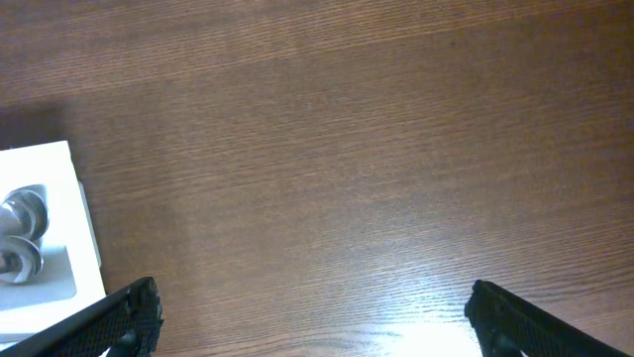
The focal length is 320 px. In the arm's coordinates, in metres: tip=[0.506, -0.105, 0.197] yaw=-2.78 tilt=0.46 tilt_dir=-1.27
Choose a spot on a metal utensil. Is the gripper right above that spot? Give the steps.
Metal utensil: pixel (21, 256)
Going straight down, the gripper lands at: (308, 221)
Error right in the image ≈ -0.224 m
Error up in the image ≈ -0.023 m
Image right, in the arm's axes = (cos(yaw), sin(yaw)) = (cos(-2.78), sin(-2.78)) = (-0.935, -0.354)
Image up, in the arm's axes = (-sin(yaw), cos(yaw)) = (0.354, -0.935)
Move = error right · image right + error up · image up = -0.224 · (-0.935, -0.354) + (-0.023) · (0.354, -0.935) = (0.201, 0.101) m
Target = tip + move = (0.506, -0.105) + (0.201, 0.101) = (0.707, -0.004) m
Distance to move = √(0.201² + 0.101²) = 0.225 m
Lined up (within 0.02 m)? 0.225 ≥ 0.02, so no
